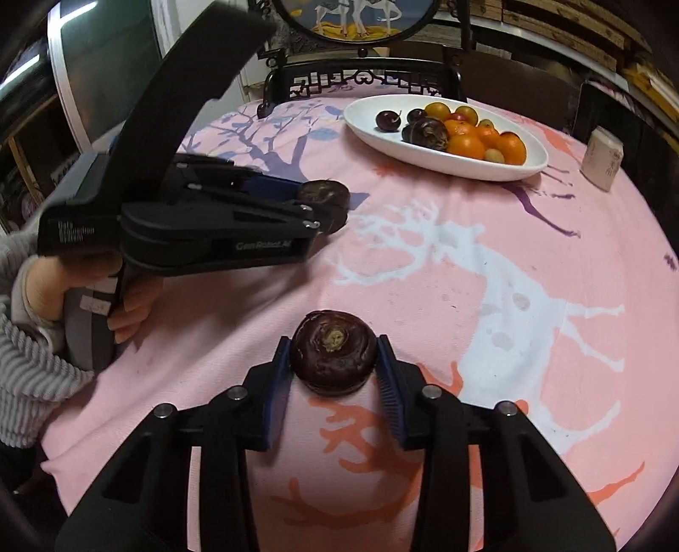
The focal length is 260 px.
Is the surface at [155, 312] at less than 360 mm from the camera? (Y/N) Y.
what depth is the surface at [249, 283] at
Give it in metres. It's roughly 0.159 m from the lens.
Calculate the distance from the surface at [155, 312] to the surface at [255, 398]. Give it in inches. Looks like 4.8 in.
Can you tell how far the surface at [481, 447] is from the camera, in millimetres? About 65 mm from the camera.
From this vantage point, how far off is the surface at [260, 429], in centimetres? It's 6.6 cm away.
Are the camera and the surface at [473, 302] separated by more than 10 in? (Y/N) N.
